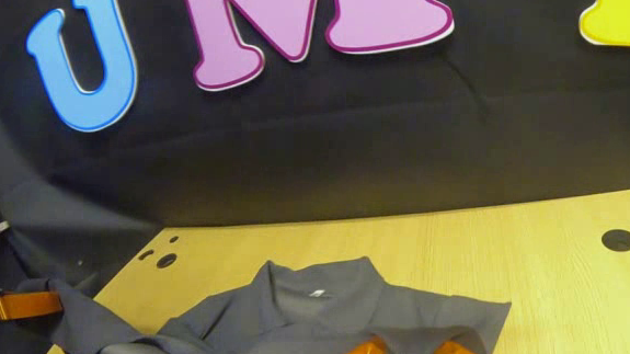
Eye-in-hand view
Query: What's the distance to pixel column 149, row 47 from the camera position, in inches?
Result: 18.5 inches
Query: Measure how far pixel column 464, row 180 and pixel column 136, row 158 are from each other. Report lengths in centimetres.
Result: 61.1 centimetres
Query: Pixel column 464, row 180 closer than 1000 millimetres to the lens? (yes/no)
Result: Yes
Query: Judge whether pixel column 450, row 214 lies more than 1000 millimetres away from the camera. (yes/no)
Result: No
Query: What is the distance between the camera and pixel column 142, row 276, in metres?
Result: 0.685 metres
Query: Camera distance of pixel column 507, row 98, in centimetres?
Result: 39.2 centimetres
